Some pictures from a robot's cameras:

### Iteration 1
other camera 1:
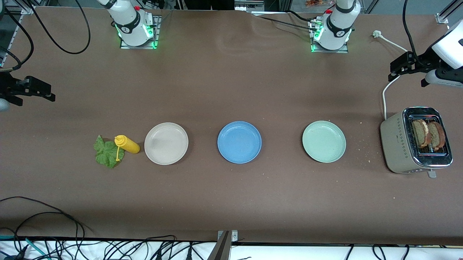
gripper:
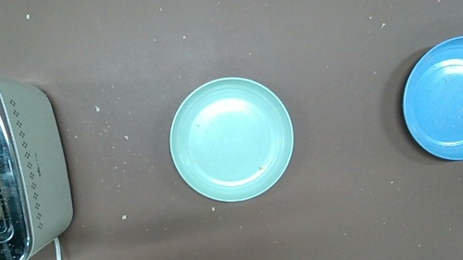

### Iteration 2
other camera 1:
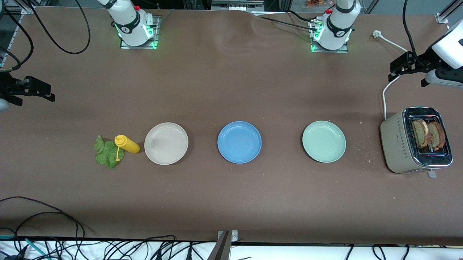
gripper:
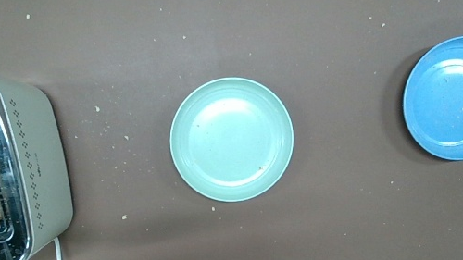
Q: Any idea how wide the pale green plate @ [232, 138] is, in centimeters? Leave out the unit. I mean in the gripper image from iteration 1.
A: 19.9
